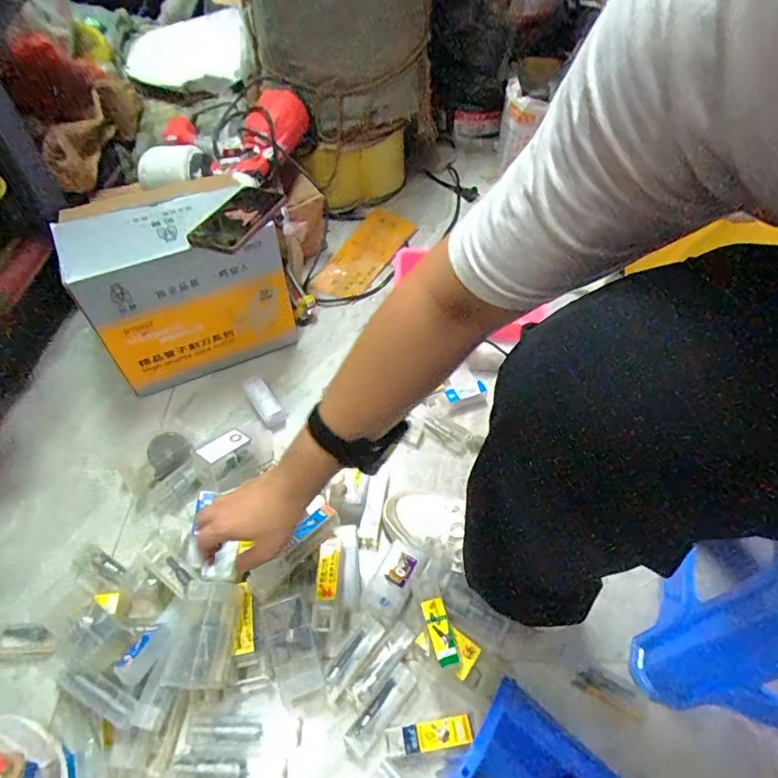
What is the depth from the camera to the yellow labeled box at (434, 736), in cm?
53.4
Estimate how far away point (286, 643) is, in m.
0.547
